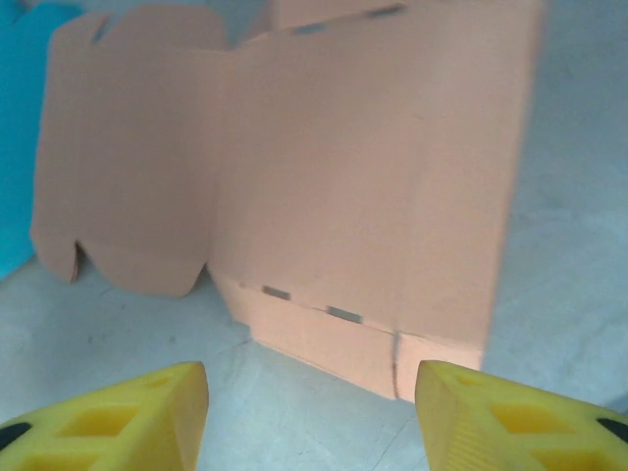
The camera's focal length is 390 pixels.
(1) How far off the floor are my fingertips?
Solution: 192 mm
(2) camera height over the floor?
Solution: 290 mm
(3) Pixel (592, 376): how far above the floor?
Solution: 0 mm
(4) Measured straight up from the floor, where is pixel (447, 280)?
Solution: 128 mm
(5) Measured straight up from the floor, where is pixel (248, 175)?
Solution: 64 mm
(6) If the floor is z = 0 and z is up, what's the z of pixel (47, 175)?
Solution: 16 mm
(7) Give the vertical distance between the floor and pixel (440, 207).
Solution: 133 mm
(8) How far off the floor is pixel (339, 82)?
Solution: 120 mm
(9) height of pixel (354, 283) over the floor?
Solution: 103 mm
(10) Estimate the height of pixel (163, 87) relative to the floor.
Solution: 39 mm
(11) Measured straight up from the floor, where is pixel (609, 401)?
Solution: 0 mm
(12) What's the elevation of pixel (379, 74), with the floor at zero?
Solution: 133 mm
